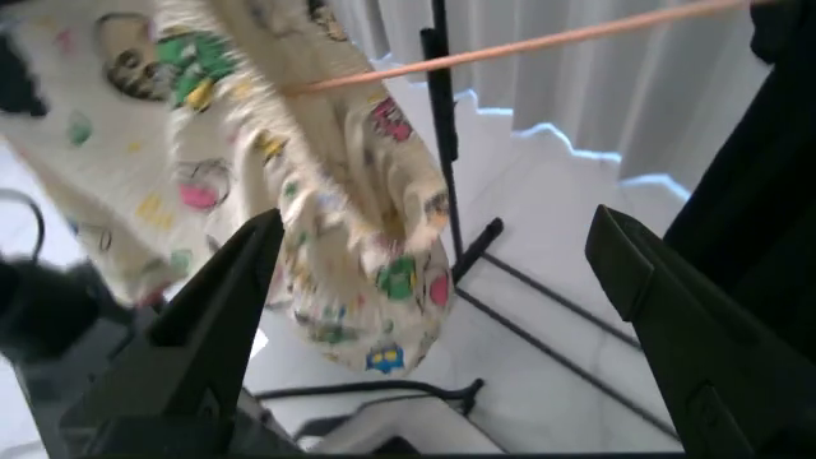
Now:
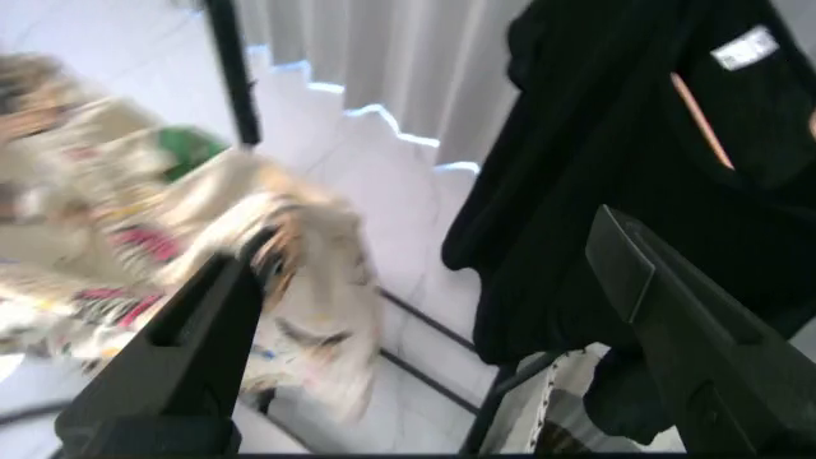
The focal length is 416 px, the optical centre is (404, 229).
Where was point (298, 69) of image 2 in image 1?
[468, 97]
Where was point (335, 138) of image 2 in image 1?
[507, 160]
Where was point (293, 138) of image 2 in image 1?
[466, 163]
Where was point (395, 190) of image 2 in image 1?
[574, 208]
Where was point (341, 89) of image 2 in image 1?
[510, 112]
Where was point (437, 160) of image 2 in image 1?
[622, 174]
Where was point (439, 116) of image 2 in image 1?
[620, 131]
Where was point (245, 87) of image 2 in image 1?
[442, 114]
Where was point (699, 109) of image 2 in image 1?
out of view
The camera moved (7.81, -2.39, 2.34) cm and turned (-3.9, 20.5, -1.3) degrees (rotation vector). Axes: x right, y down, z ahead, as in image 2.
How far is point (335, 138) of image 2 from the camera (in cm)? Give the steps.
Same point in image 1: (507, 160)
Lens distortion: small
Corrected for the turn = (507, 160) rotated by (3.9, -20.5, 1.3) degrees = (358, 133)
Shift in x = 358 - 335 = 23 px
Pixels from centre = 358 - 404 = -46 px
Depth = (focal length · move right - pixels from centre · move ahead) / shift = (416 · 7.81 - (-46) · 2.34) / 23 = (3248.96 - (-107.64)) / 23 = 3356.6 / 23 = 145.9 cm
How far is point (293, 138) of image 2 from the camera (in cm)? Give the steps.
Same point in image 1: (466, 163)
Lens distortion: small
Corrected for the turn = (466, 163) rotated by (3.9, -20.5, 1.3) degrees = (317, 132)
Shift in x = 317 - 293 = 24 px
Pixels from centre = 317 - 404 = -87 px
Depth = (focal length · move right - pixels from centre · move ahead) / shift = (416 · 7.81 - (-87) · 2.34) / 24 = (3248.96 - (-203.58)) / 24 = 3452.54 / 24 = 143.9 cm
